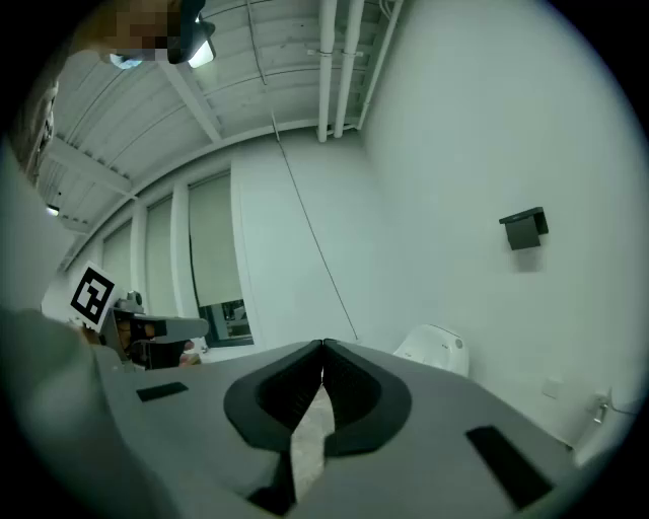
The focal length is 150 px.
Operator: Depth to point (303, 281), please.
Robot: 141.0 cm
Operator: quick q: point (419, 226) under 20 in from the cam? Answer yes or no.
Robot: no
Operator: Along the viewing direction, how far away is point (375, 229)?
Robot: 148.3 cm
